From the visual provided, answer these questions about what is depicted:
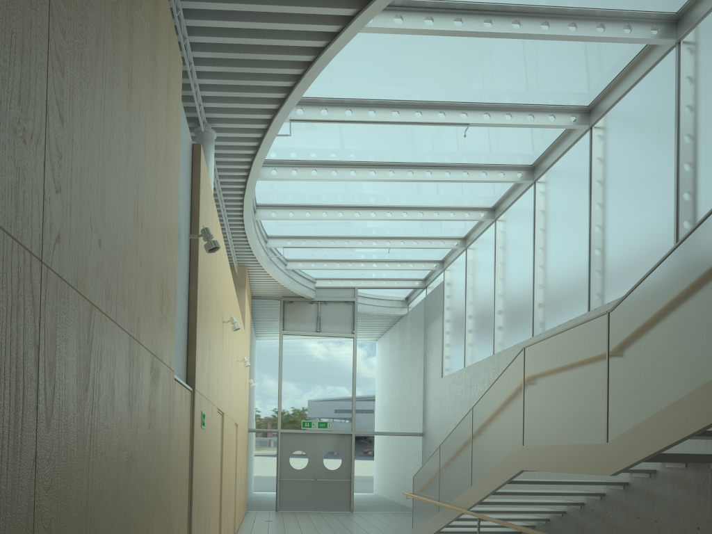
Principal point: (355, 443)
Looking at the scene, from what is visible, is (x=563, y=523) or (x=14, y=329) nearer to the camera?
(x=14, y=329)

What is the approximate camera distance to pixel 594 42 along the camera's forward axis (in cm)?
643

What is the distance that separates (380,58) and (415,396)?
10207 millimetres

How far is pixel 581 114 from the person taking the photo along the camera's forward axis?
781 cm

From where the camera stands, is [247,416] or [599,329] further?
[247,416]

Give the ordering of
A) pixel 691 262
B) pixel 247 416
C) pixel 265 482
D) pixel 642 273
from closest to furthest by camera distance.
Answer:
pixel 691 262
pixel 642 273
pixel 247 416
pixel 265 482

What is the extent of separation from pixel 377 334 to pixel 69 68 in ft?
47.3

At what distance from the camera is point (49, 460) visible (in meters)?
1.75

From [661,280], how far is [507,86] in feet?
15.2

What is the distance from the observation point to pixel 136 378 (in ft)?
9.25

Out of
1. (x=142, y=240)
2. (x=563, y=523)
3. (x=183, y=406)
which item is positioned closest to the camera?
(x=142, y=240)

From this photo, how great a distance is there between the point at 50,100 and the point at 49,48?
0.14 metres

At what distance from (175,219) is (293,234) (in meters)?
8.90

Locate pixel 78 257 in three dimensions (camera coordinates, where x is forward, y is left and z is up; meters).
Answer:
(1.96, 0.92, 0.62)

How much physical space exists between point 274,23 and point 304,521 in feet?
32.2

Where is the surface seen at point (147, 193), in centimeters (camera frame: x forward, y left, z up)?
(295, 105, 125)

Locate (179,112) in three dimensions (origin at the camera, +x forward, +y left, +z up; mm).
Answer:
(3857, 1151, 2165)

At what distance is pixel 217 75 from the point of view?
593cm

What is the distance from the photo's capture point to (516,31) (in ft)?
19.3

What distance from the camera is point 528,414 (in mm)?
5856

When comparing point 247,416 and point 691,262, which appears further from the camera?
point 247,416

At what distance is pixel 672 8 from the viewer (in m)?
5.95

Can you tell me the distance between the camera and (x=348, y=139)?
829 cm
